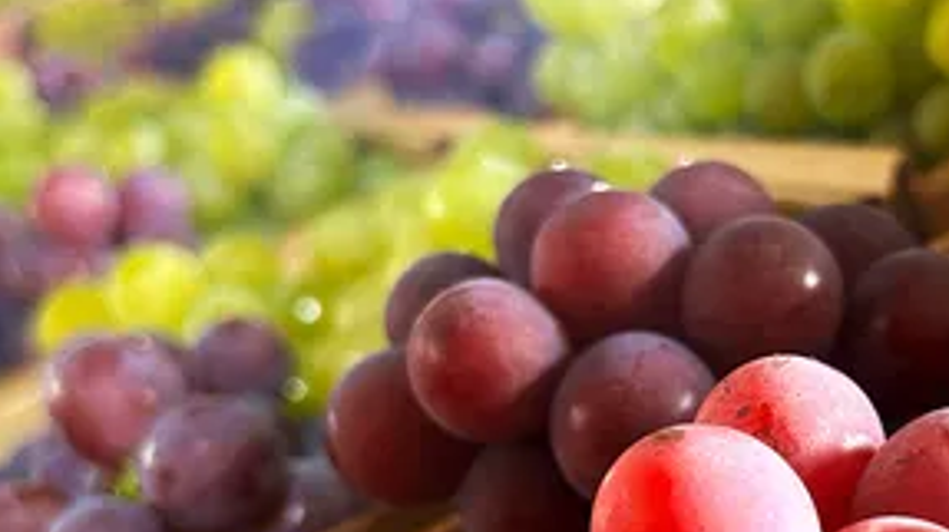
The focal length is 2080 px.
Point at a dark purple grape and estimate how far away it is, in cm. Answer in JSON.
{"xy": [762, 292], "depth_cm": 23.8}
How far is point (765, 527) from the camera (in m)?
0.178
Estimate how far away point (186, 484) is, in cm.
30.0
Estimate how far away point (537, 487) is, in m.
0.243
